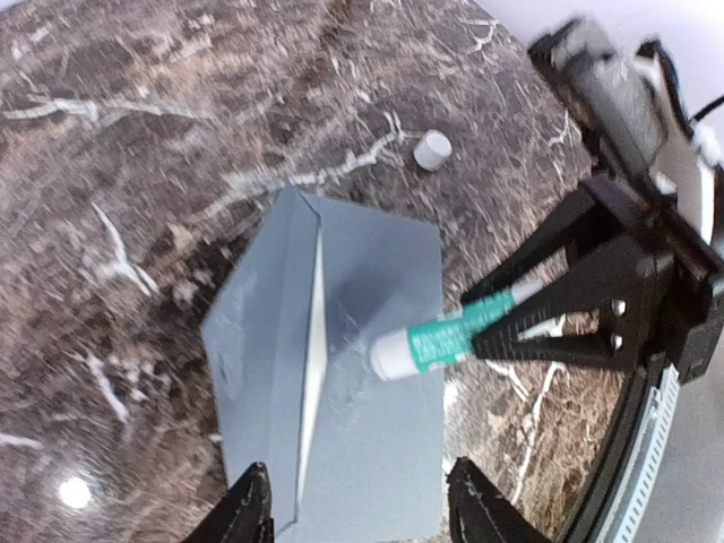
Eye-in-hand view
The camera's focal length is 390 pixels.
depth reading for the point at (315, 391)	21.5cm.
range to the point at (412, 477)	21.7cm.
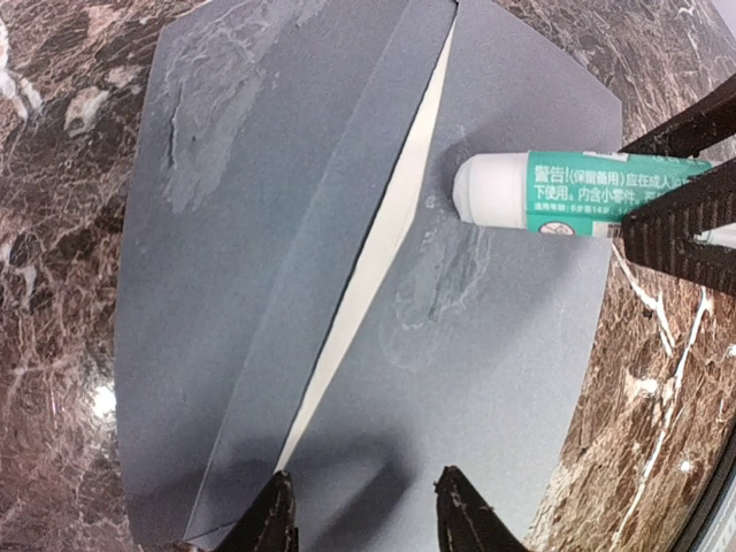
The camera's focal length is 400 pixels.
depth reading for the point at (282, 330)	9.9cm.
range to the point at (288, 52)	10.6cm.
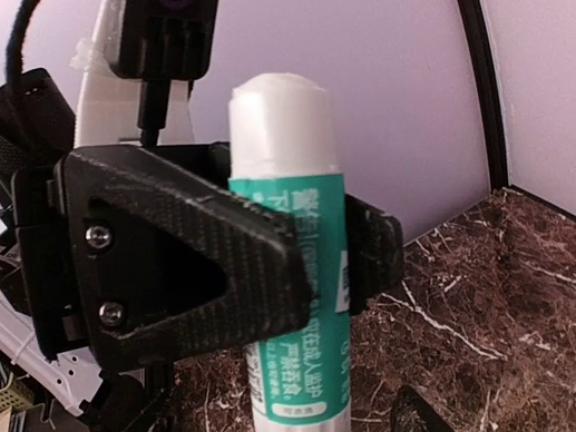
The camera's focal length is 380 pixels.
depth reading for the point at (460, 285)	52.2cm.
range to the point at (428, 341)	46.6cm.
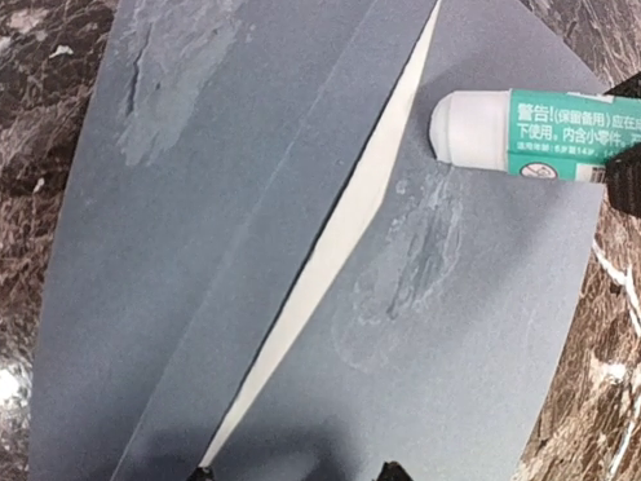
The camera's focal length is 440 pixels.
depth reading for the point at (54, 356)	8.4cm.
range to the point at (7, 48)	8.7cm.
